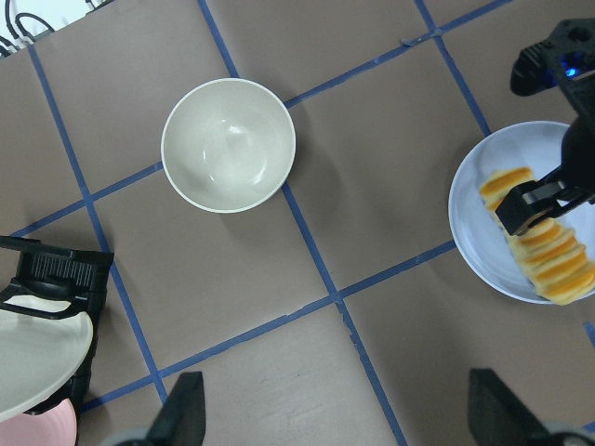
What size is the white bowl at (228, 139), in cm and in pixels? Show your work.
True span ≈ 14.9 cm
Opposite edges: (161, 145), (295, 145)
Span in the image = 295 - 161 = 134 px
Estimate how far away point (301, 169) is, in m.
0.529
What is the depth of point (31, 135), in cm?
57.6
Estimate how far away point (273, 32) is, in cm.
55.0
